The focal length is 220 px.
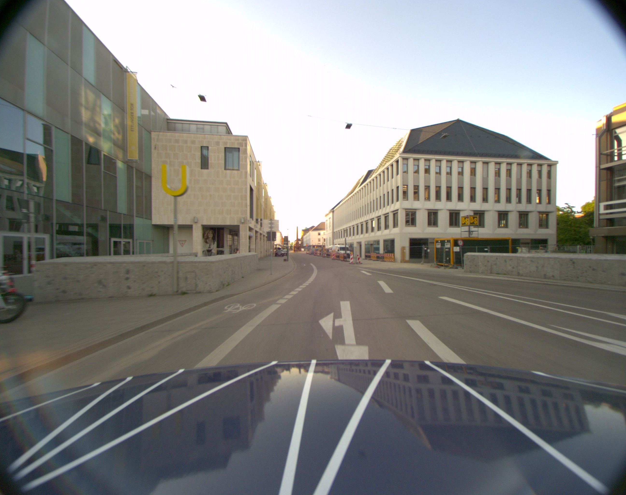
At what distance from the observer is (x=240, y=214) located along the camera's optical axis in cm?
2424

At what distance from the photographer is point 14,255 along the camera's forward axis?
29311 mm

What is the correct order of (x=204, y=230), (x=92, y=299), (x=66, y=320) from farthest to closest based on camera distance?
(x=204, y=230) → (x=92, y=299) → (x=66, y=320)

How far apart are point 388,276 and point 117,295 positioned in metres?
12.5

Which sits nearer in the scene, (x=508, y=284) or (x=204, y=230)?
(x=508, y=284)

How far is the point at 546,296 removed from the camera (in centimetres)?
720

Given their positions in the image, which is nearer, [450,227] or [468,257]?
[468,257]

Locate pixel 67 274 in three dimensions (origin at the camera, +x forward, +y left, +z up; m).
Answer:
(6.90, 7.64, -0.83)

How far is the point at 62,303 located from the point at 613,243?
1336 inches

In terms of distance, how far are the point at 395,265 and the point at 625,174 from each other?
20365mm

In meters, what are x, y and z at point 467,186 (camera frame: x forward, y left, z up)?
(27.48, -19.36, 7.65)

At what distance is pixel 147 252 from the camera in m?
22.6

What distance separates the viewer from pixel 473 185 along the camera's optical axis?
27.7 metres

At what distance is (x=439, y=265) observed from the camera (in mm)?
22243

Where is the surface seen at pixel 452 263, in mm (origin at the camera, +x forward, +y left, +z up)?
(20089, -12867, -1444)

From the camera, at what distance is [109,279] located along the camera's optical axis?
23.1 feet

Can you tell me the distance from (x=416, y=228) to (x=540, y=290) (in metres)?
19.3

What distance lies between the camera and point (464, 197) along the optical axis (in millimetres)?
27675

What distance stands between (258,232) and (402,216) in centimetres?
2078

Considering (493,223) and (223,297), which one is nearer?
(223,297)

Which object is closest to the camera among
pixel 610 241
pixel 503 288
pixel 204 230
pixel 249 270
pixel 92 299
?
pixel 92 299

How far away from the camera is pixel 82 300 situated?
22.8 feet

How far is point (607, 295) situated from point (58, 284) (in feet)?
59.6
